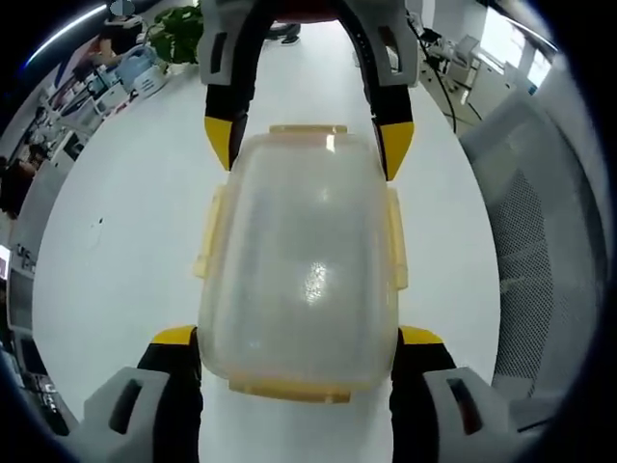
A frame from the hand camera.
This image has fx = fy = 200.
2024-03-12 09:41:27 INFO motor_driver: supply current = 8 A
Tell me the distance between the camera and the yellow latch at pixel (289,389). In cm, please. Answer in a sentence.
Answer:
From the viewpoint of this photo, the yellow latch at pixel (289,389) is 8.6cm away.
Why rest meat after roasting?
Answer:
Resting lets the juices settle back through the meat, so less runs out when it is cut.
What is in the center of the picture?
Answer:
A clear plastic container with yellow latches
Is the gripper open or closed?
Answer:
Open, around a container
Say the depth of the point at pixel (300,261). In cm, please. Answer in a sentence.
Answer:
The point at pixel (300,261) appears at a camera distance of 11.9cm.
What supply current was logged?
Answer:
8 A
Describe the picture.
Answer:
Grippers with yellow tips surround a clear plastic container with yellow latches above a white table in a cluttered room.
